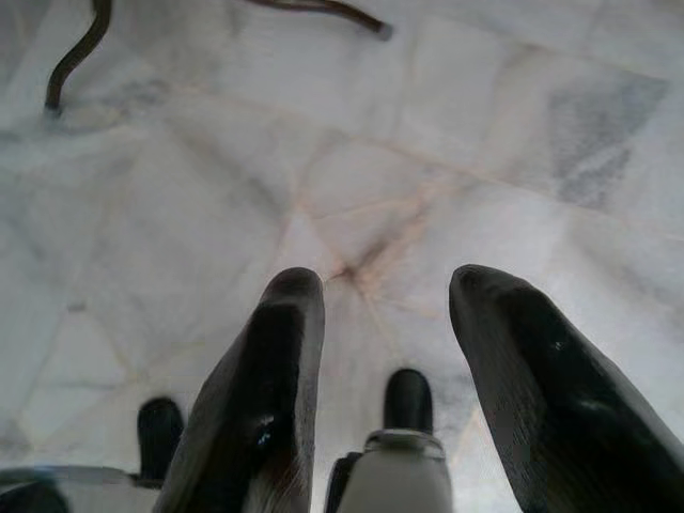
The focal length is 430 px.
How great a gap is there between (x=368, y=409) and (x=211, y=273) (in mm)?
329

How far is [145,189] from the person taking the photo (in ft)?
2.536

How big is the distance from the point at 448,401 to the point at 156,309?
0.480 metres

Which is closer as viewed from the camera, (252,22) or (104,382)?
(104,382)

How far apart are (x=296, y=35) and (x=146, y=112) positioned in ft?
1.051

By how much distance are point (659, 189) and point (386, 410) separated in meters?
0.538

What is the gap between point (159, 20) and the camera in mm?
853

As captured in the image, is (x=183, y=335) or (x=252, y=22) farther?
(x=252, y=22)

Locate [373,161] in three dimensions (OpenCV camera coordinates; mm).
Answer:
(51, -152, 716)

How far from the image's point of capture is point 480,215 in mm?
678

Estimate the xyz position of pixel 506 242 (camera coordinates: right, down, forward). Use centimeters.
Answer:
(25.3, -1.8, 66.7)

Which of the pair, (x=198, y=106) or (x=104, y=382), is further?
(x=198, y=106)

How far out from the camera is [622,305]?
0.634 m

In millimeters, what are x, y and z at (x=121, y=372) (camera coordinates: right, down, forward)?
(-354, 190, 688)

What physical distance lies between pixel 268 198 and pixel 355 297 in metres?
0.223

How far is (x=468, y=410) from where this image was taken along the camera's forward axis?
2.043ft

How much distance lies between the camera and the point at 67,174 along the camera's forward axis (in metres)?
0.810

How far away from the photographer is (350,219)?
2.293 feet

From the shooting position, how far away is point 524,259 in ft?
2.163

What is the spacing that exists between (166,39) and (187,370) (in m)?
0.639

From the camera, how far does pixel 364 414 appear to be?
2.097 feet
